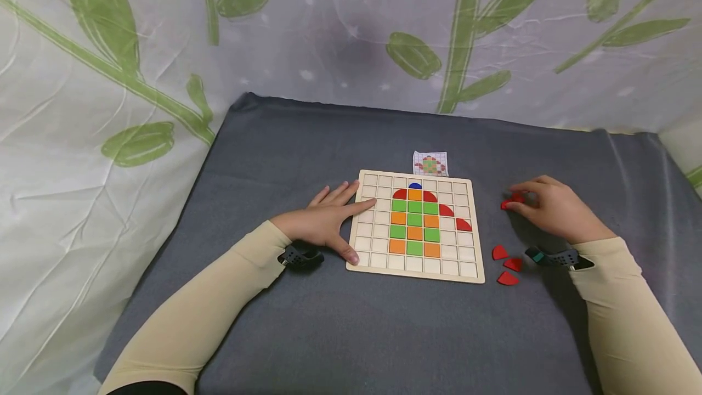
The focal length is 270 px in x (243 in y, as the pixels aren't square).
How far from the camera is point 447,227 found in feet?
1.557

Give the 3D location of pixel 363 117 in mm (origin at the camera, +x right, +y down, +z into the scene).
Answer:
(9, -210, 626)

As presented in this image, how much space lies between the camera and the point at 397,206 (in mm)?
494

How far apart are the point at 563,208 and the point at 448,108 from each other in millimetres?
332

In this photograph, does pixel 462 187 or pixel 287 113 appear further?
pixel 287 113

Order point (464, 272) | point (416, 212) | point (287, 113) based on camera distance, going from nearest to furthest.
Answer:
point (464, 272) → point (416, 212) → point (287, 113)

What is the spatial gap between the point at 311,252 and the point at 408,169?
0.271 m

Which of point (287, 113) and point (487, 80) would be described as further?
point (287, 113)

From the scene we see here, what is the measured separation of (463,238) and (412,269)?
0.113 m

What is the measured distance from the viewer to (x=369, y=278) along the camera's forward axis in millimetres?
428

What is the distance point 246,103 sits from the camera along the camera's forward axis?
63.7 centimetres

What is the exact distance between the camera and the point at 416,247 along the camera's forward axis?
452 mm

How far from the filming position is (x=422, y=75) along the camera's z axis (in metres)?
0.510

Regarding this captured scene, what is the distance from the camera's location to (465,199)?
0.510 meters

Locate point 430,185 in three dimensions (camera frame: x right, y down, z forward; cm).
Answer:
(14.0, -2.7, 52.4)

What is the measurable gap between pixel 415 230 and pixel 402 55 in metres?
0.341

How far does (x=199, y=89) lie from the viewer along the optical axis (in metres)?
0.491

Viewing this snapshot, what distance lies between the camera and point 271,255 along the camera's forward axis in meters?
0.365

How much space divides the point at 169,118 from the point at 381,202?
1.198ft

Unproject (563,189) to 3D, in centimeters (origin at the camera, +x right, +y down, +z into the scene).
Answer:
(32.1, -1.5, 42.0)

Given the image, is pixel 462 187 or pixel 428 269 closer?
pixel 428 269

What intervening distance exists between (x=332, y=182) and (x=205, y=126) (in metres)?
0.270

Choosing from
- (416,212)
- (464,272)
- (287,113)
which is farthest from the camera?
(287,113)
